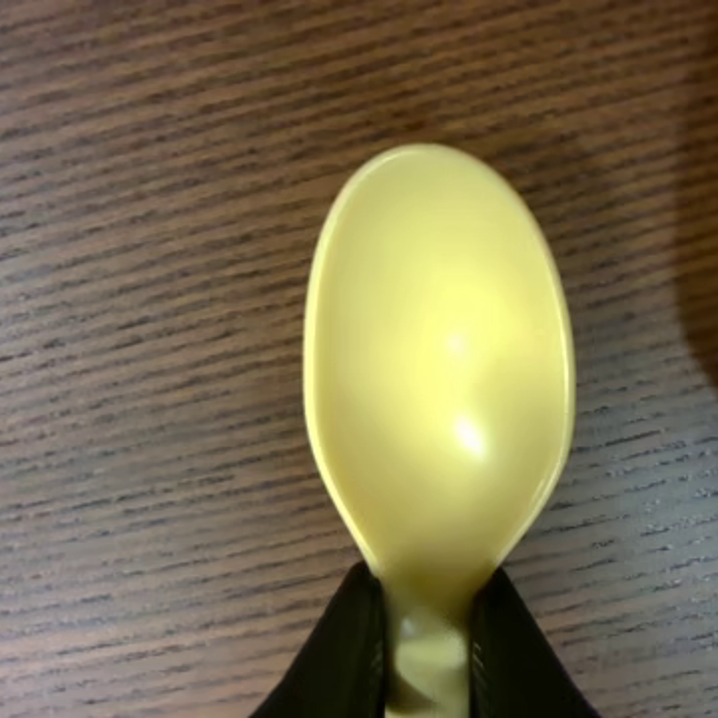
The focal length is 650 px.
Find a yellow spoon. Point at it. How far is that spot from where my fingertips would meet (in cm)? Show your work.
Where the fingertips would meet: pixel (425, 594), depth ≈ 9.5 cm
Yellow spoon: pixel (439, 358), depth ≈ 7.9 cm
Forward = object depth − fingertip depth = 7.9 − 9.5 = -1.6 cm
Right of the fingertips ≈ 0.2 cm
Down from the fingertips ≈ -3.5 cm
Total distance = √(forward² + right² + down²) = √((-1.6)² + 0.2² + (-3.5)²) = 3.9 cm
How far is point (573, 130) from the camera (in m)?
0.079
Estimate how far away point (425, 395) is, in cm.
8.0
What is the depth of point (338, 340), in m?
0.078
